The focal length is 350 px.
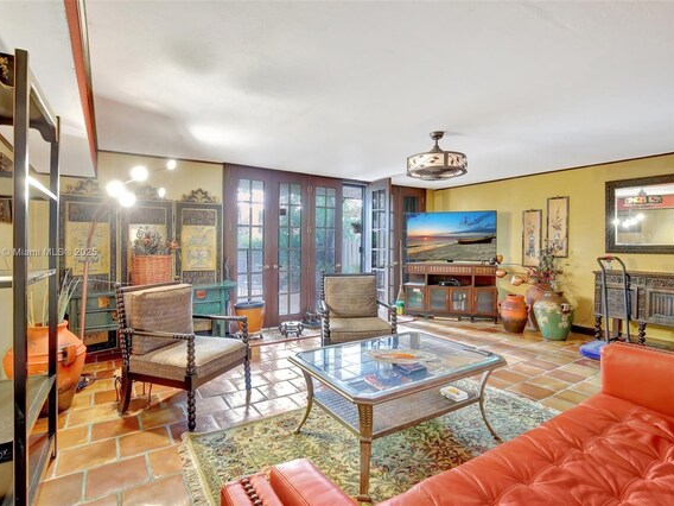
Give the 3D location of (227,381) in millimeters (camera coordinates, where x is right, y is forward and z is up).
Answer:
(-964, 3069, -1127)

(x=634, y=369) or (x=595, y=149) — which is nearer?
(x=634, y=369)

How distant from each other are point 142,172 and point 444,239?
449 cm

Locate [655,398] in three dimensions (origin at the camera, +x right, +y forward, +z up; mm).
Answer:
(1575, 1813, -721)

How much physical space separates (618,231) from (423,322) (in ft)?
9.03

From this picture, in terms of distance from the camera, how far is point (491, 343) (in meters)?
4.40

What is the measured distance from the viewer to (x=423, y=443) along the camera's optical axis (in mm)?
2173

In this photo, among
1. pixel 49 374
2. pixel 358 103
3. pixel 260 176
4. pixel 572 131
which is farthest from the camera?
pixel 260 176

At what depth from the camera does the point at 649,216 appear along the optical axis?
14.2 feet

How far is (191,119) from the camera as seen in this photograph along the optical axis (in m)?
2.91

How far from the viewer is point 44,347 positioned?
2.28 meters

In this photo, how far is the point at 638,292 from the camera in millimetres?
4035

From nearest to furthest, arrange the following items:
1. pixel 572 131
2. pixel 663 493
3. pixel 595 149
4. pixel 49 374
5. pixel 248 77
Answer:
pixel 663 493
pixel 49 374
pixel 248 77
pixel 572 131
pixel 595 149

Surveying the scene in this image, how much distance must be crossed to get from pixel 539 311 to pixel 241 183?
427 centimetres

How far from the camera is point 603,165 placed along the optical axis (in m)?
4.66

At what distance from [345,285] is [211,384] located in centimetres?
160

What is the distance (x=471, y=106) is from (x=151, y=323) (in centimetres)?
287

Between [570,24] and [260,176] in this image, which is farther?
[260,176]

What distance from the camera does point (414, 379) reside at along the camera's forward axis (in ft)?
6.72

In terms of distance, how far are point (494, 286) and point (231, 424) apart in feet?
14.6

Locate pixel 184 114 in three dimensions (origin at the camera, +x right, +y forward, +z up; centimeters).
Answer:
(-122, 280, 111)

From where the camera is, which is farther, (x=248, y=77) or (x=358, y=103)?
(x=358, y=103)

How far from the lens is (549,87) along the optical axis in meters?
2.42
